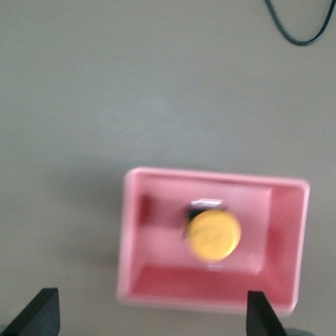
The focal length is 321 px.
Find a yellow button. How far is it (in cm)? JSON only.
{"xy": [214, 236], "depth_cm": 24.0}
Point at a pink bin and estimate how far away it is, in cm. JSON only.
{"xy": [159, 289], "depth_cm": 27.7}
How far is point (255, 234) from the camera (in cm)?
32.4
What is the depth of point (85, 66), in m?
0.312
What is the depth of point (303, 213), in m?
0.256
